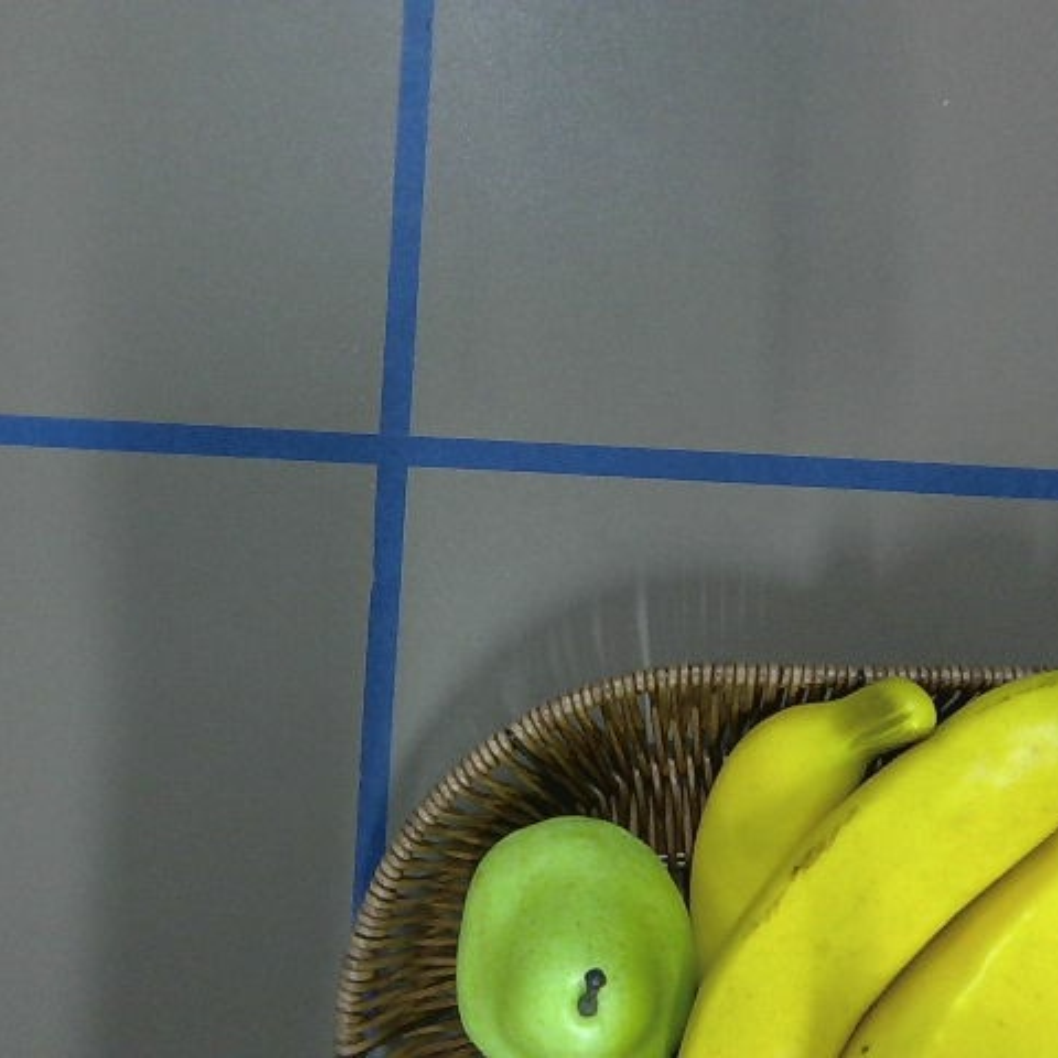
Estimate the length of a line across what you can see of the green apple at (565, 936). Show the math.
Real size ≈ 6.6 cm
Opposite edges: (459, 936), (691, 936)
Size in the image = 691 − 459 = 232 px
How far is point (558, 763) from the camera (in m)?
0.317
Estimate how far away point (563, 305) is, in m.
0.338
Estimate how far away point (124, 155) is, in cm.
34.0
